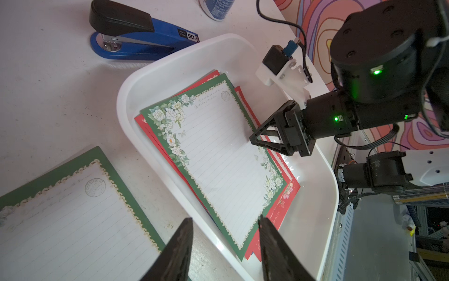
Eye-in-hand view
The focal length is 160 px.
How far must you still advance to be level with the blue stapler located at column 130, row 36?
0.178 m
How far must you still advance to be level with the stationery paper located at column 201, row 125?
0.186 m
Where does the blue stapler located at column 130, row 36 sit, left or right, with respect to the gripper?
Left
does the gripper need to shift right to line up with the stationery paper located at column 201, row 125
No
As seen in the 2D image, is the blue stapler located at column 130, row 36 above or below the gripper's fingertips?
Above
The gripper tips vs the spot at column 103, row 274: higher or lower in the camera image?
Higher
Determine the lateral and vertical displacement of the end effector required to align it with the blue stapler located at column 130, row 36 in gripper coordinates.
0.126 m left, then 0.107 m up
